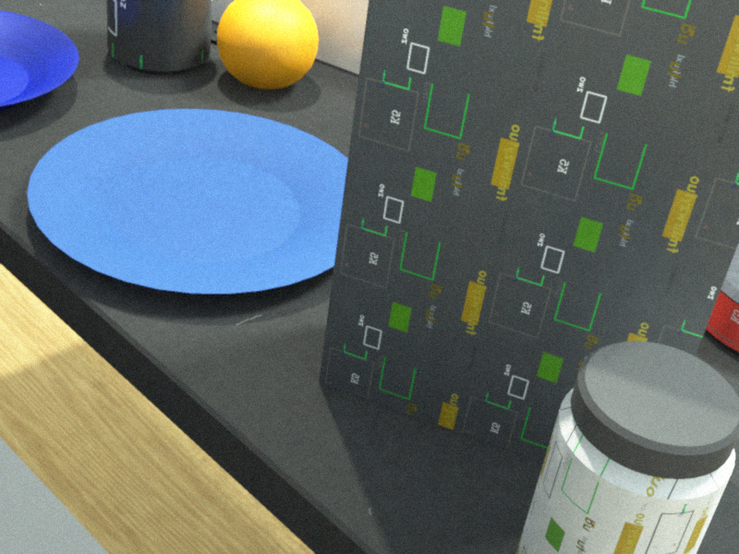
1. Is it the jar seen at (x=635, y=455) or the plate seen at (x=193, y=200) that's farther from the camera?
the plate
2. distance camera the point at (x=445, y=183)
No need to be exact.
approximately 0.45 m
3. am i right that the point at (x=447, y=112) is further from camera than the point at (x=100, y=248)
no
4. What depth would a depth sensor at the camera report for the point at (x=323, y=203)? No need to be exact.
approximately 0.64 m
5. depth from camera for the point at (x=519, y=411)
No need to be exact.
approximately 0.50 m
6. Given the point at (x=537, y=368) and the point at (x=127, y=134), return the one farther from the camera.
the point at (x=127, y=134)
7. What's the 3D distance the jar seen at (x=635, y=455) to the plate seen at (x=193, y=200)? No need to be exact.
approximately 0.35 m
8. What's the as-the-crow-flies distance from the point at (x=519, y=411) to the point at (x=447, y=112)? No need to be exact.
approximately 0.14 m
